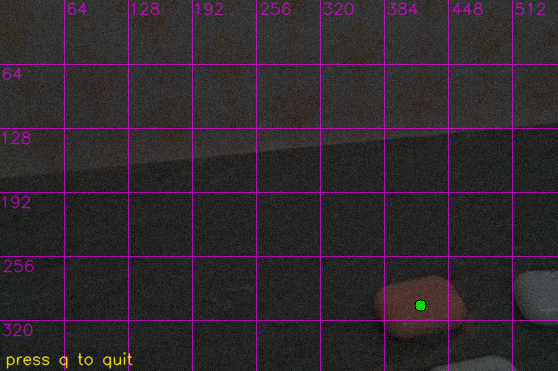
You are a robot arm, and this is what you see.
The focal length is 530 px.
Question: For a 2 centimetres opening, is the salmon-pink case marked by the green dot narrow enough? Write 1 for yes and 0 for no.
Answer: 0

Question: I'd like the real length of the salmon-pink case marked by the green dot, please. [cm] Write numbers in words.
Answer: Six centimetres

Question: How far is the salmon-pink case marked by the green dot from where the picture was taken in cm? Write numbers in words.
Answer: Thirty-seven centimetres

